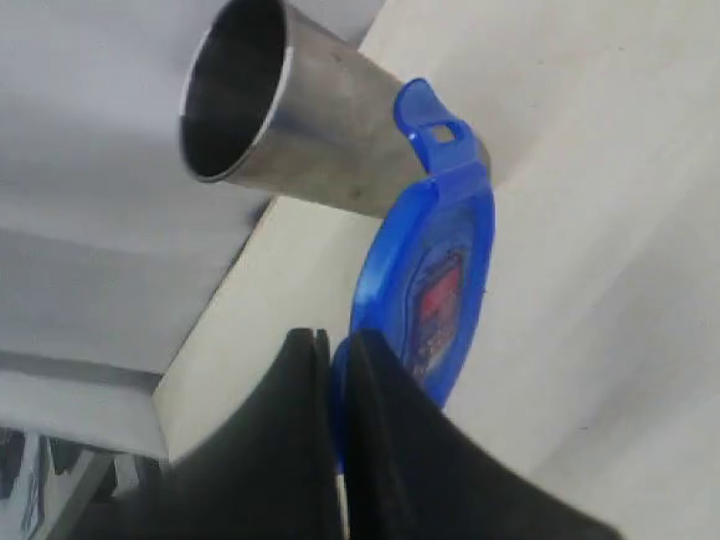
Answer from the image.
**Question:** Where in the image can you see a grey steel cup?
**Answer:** [298, 132]

